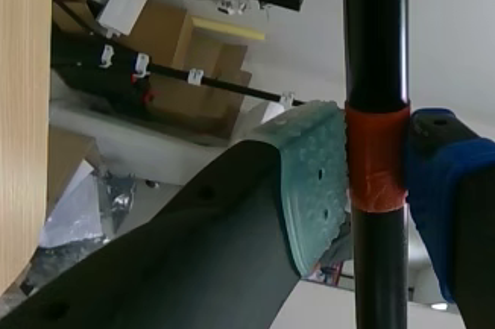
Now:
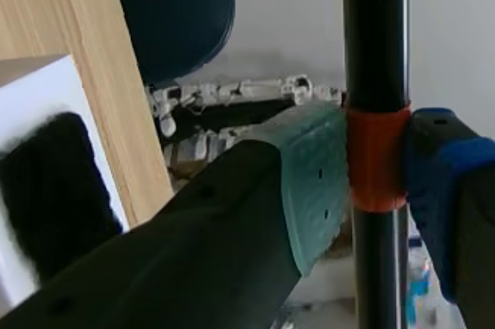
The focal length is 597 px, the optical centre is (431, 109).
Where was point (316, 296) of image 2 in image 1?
[162, 174]
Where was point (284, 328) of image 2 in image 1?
[118, 200]
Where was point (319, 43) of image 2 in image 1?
out of view
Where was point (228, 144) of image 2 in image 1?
out of view
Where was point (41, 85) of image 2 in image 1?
out of view
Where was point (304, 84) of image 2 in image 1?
out of view
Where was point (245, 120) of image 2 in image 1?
out of view
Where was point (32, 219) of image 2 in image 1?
out of view
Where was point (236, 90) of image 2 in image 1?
out of view
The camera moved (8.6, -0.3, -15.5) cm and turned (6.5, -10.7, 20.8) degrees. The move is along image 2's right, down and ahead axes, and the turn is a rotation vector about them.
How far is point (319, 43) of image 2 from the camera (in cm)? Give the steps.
In image 1: out of view, so can't triangulate
Depth ≈ 186.6 cm
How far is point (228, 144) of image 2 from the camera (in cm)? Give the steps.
In image 1: out of view, so can't triangulate
Depth ≈ 204.8 cm
